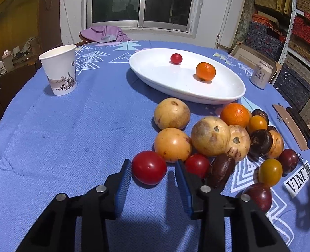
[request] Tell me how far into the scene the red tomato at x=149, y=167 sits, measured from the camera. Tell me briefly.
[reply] Approximately 4.3 inches.
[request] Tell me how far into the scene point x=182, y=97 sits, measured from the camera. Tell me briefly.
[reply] Approximately 7.8 inches.
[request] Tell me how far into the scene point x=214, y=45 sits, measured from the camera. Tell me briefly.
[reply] Approximately 50.9 inches.
